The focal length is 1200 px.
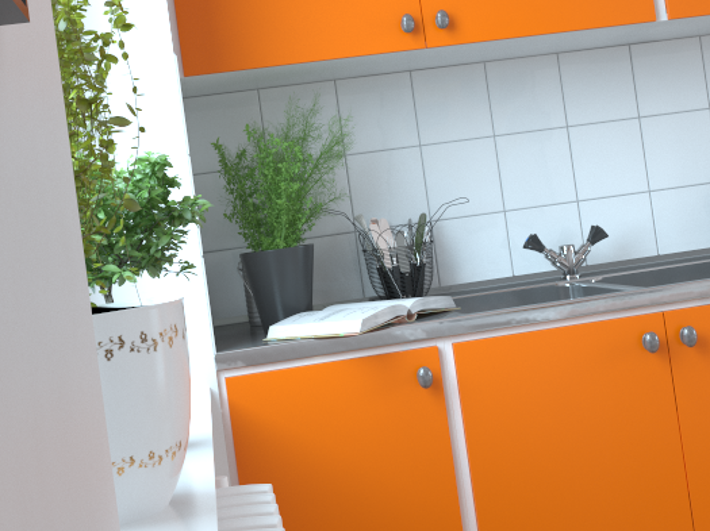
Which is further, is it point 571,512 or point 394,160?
point 394,160

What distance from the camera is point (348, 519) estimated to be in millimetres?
2223

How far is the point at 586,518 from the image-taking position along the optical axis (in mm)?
2280

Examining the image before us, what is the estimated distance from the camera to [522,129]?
9.64 feet

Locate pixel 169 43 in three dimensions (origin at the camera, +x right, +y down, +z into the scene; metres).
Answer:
(-0.34, -0.40, 2.17)

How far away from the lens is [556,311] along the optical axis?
227 centimetres

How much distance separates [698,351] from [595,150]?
2.63 feet

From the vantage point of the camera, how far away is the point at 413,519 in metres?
2.24

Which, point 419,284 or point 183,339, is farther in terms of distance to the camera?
point 419,284

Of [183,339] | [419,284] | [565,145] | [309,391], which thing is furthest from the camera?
[565,145]

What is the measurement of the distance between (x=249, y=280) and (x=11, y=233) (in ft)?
6.12

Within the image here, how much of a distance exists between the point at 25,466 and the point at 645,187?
2622mm

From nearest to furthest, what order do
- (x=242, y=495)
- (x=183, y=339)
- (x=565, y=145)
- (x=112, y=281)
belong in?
(x=183, y=339), (x=112, y=281), (x=242, y=495), (x=565, y=145)

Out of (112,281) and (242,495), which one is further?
(242,495)

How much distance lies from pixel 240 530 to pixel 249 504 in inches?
5.0

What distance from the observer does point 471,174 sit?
292 cm

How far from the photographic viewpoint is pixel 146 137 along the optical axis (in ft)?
7.10

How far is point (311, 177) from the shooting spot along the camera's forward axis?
2673 mm

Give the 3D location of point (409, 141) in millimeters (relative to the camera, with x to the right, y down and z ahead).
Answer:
(132, -303, 2903)

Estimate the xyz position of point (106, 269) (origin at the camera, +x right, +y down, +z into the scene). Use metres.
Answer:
(-0.31, 0.00, 1.48)

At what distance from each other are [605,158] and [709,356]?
2.61 feet

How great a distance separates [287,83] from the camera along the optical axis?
2823mm

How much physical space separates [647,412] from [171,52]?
44.1 inches
